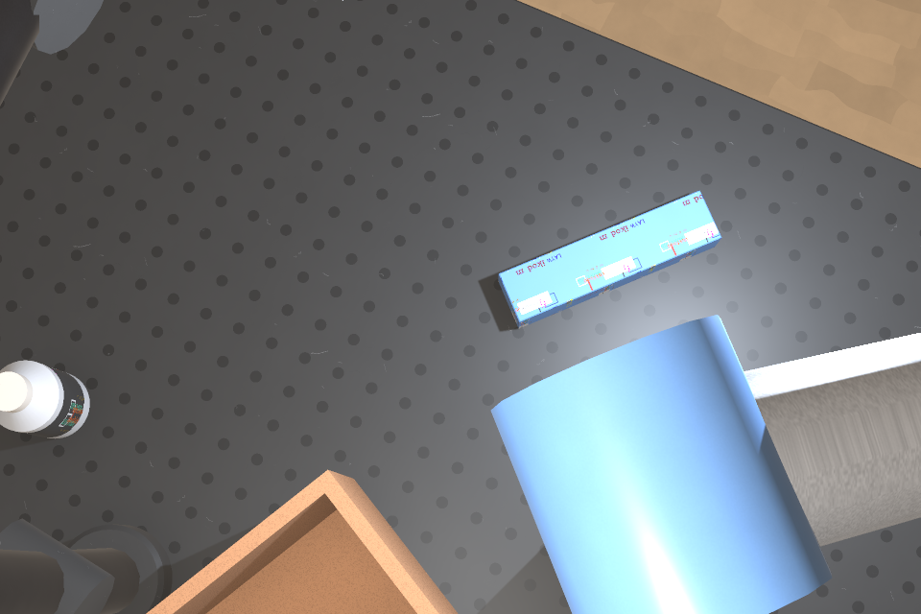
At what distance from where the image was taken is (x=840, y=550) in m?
1.084

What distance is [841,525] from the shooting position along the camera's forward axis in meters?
0.506

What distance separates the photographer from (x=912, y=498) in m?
0.517

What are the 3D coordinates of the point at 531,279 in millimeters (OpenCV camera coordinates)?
(57, -22, 1088)

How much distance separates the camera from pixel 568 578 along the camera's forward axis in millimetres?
487

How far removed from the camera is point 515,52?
1.160m

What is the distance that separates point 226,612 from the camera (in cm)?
108.6

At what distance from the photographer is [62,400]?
41.39 inches

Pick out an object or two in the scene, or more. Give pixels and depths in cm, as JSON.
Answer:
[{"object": "box", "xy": [609, 259], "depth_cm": 108.9}]

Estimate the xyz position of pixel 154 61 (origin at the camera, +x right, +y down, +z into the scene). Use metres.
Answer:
(-0.266, -0.213, 1.168)

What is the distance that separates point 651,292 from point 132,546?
1.543 ft

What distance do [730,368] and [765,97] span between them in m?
1.499

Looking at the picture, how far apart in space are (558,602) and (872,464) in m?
0.614

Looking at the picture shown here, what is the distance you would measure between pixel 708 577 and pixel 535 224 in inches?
27.55

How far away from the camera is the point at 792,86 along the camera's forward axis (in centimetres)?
191.1

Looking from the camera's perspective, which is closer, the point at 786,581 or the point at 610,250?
the point at 786,581

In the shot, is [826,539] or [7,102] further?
[7,102]

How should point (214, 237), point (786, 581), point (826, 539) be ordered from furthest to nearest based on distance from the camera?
point (214, 237), point (826, 539), point (786, 581)
